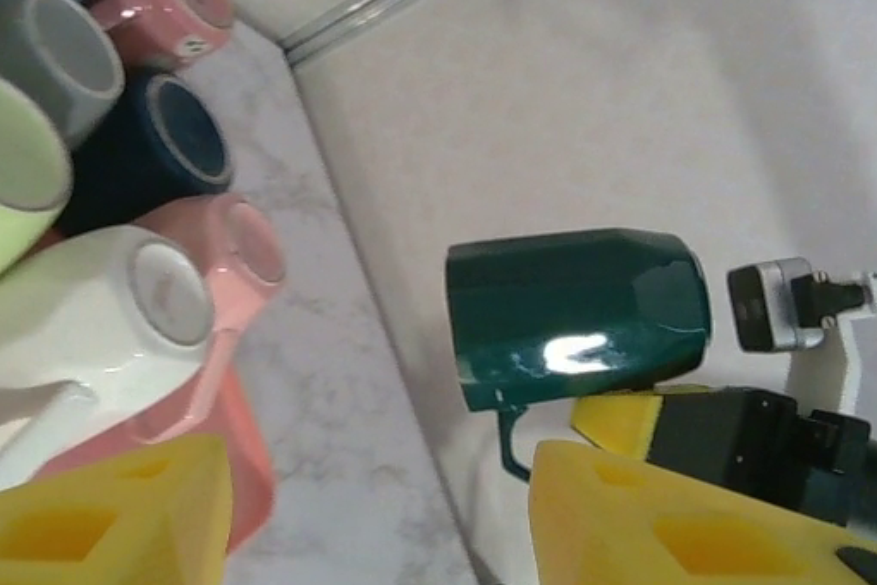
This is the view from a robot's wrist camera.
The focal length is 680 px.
distance from fingertips to the mug at pixel (576,317): 215 millimeters.
